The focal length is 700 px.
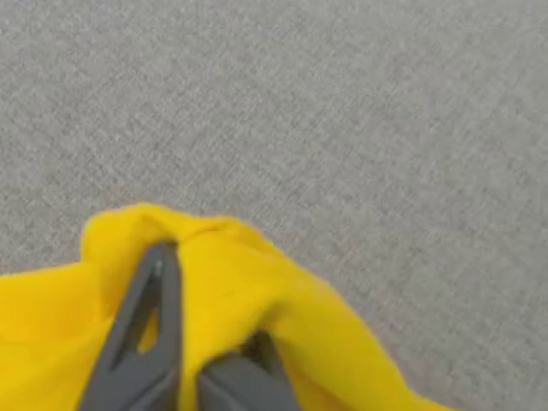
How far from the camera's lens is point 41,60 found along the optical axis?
8.61 inches

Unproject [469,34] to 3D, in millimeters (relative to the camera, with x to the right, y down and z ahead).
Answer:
(74, -65, 276)

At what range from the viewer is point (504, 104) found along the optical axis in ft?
0.861

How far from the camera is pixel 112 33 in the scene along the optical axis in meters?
0.230

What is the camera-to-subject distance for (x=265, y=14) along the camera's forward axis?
0.252 m

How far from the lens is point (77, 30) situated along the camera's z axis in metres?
0.227

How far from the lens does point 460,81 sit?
0.262 metres

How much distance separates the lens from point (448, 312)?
21.7 centimetres

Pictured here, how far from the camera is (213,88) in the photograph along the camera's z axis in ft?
0.757

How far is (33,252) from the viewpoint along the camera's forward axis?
0.629ft

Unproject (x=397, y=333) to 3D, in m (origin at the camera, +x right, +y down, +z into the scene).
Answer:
(0.034, 0.037, 0.209)

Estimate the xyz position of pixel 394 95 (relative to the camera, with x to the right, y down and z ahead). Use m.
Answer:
(0.041, -0.038, 0.250)

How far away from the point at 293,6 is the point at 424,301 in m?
0.115
